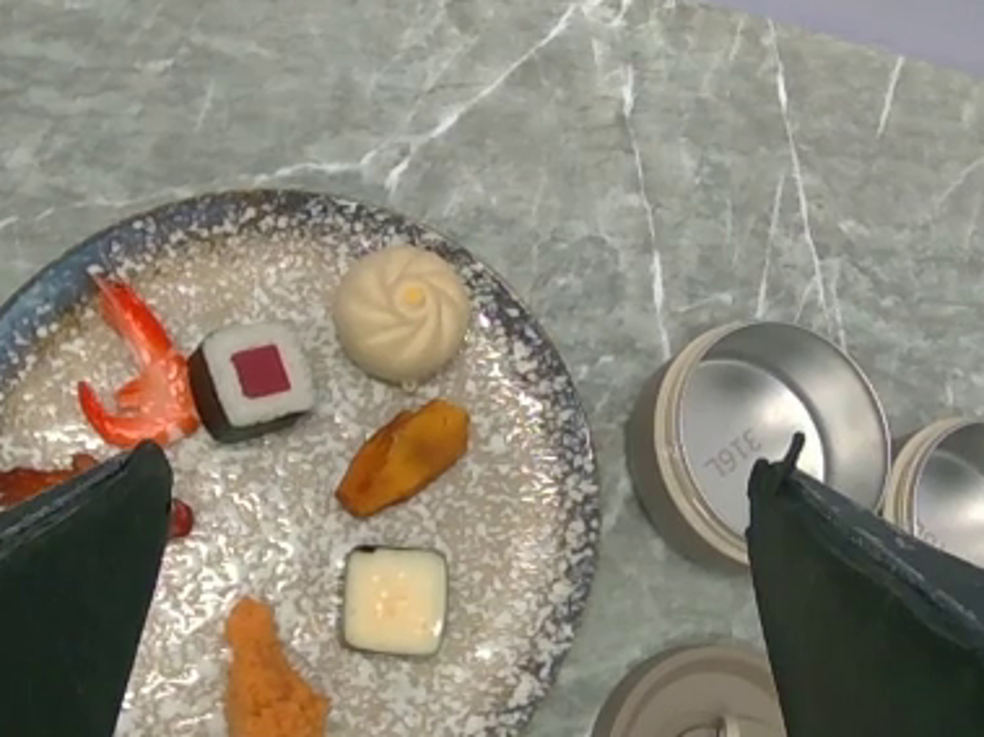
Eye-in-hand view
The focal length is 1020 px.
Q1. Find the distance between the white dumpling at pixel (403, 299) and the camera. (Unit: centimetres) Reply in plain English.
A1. The estimated depth of the white dumpling at pixel (403, 299) from the camera is 43.0cm.

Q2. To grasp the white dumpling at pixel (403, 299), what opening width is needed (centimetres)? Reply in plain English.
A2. In reality, the white dumpling at pixel (403, 299) is 5.6cm wide.

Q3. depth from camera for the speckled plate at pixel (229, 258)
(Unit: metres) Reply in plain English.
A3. The speckled plate at pixel (229, 258) appears at a camera distance of 0.448m.

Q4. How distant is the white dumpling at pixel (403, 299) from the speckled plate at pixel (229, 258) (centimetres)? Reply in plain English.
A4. The speckled plate at pixel (229, 258) and the white dumpling at pixel (403, 299) sit about 8.3cm from each other.

